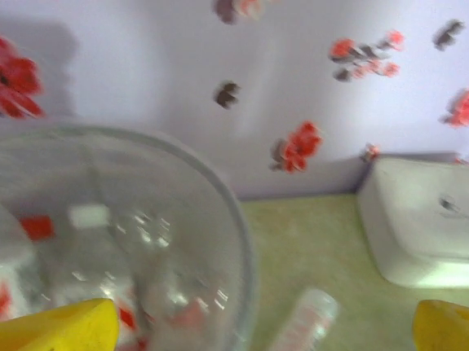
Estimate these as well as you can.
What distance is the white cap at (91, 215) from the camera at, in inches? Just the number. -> 11.7
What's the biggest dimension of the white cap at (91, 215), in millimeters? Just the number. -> 39
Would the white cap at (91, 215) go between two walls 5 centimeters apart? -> Yes.
